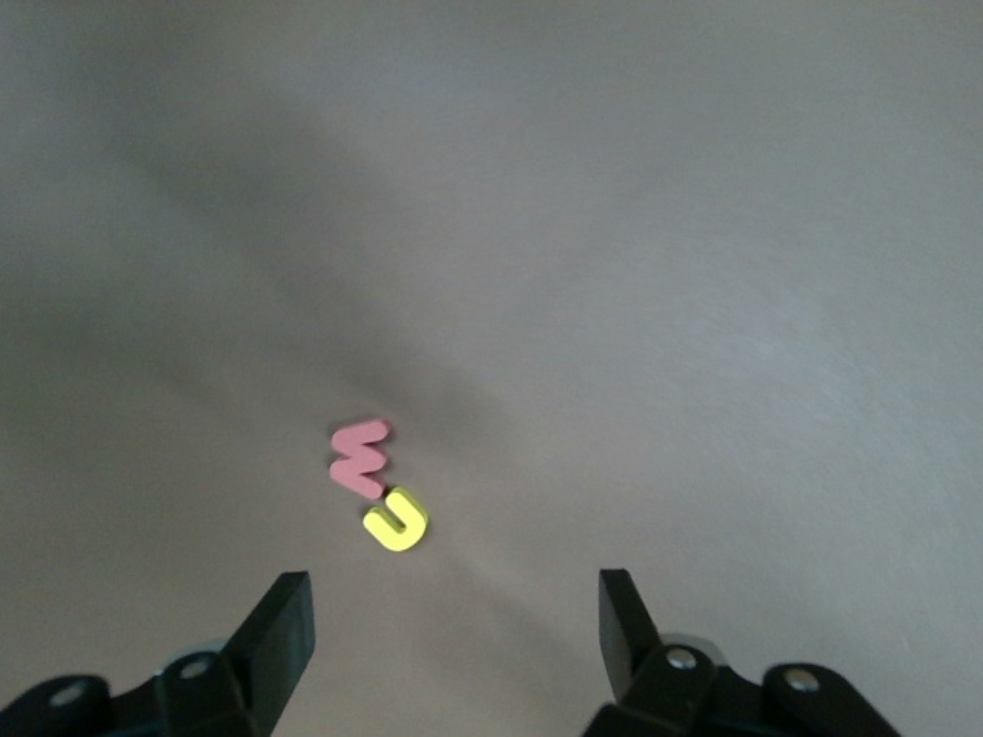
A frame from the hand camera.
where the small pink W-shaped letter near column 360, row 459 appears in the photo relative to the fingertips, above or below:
above
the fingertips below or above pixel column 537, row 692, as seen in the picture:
above
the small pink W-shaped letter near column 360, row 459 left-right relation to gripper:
left
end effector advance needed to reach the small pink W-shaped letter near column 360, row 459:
4.0 inches
